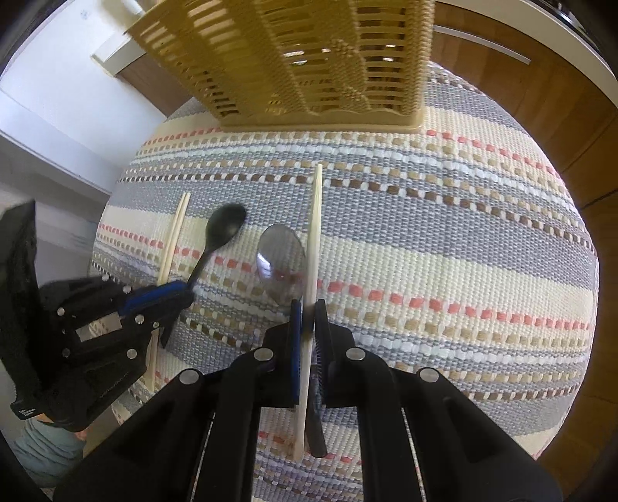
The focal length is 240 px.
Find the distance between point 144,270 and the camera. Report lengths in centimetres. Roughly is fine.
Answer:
21
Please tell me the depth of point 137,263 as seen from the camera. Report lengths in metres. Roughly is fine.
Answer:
0.21
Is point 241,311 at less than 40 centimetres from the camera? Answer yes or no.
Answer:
yes
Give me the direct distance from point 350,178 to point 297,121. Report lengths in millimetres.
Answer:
65
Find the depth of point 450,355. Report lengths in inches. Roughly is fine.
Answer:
5
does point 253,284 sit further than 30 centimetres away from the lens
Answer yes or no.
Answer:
no
